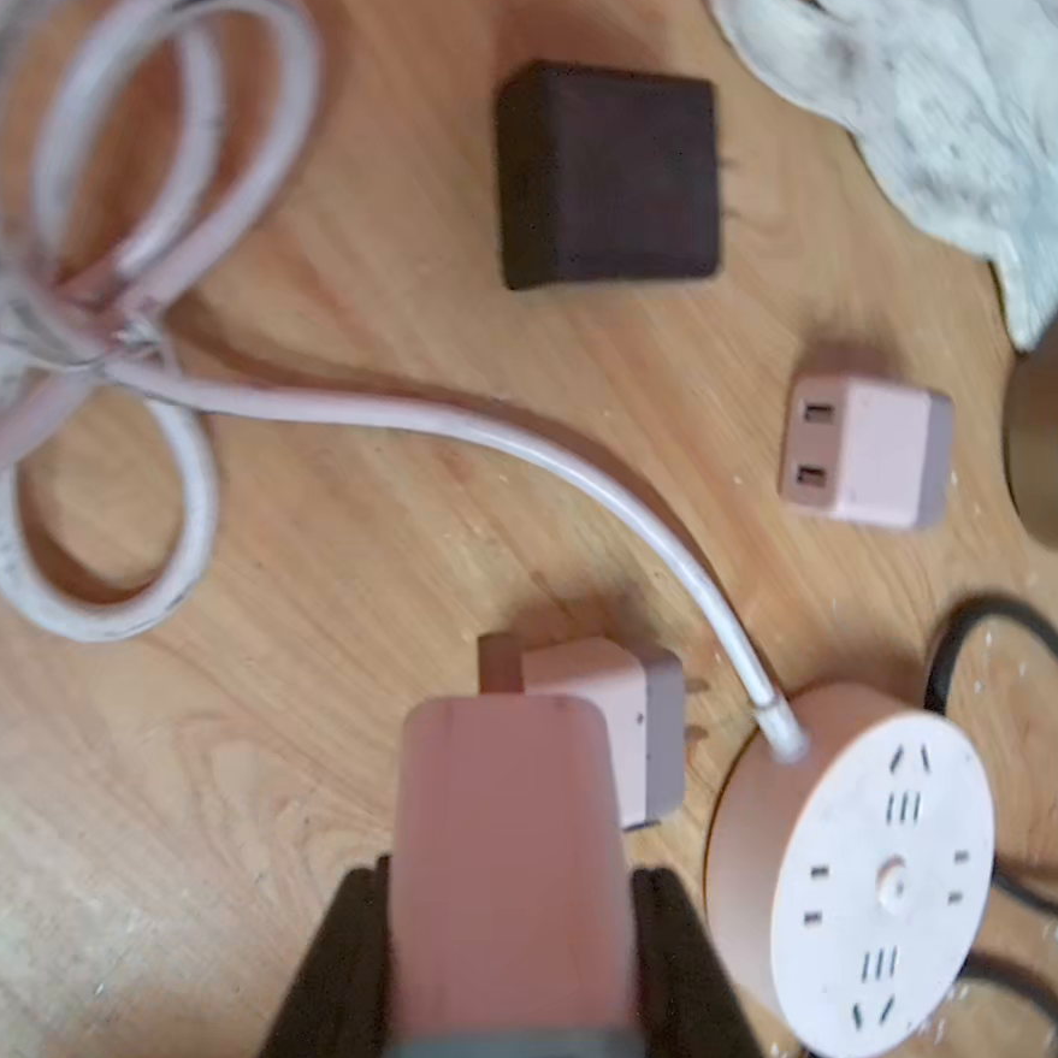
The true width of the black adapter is fifty-five millimetres.
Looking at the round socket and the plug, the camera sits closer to the plug.
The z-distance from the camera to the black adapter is one hundred eighty-seven millimetres.
